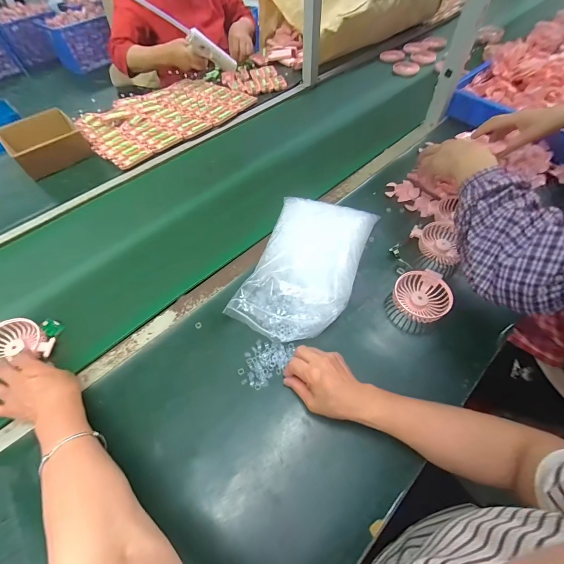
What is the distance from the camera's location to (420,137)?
76.8cm

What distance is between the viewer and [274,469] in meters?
0.361

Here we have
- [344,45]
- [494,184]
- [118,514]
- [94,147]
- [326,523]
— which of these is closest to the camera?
[118,514]

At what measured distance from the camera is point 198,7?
1.099m

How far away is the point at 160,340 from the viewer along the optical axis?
1.528ft

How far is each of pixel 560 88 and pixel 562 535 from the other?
104.1 cm

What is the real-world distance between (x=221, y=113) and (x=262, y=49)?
1.941 ft

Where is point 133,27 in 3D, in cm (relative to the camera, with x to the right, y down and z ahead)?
(-55.9, -95.8, 105.1)

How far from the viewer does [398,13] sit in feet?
3.783

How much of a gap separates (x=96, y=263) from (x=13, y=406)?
0.303 meters

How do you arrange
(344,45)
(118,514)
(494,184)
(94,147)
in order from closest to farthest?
(118,514) < (494,184) < (94,147) < (344,45)

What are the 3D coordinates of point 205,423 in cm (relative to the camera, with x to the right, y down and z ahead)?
(-10.8, 19.9, 39.3)

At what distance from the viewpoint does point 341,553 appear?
31.7cm

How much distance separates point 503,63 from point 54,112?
1348 mm

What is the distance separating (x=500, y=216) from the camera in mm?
383

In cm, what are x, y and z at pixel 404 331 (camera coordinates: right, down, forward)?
(20.9, 8.4, 47.7)

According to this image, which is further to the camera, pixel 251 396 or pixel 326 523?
pixel 251 396

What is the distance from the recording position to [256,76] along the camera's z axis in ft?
3.440

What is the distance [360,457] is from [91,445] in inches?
12.97

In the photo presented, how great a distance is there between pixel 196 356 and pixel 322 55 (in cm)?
114.4

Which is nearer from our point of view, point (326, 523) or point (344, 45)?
point (326, 523)

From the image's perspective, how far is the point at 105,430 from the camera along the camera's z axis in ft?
1.278
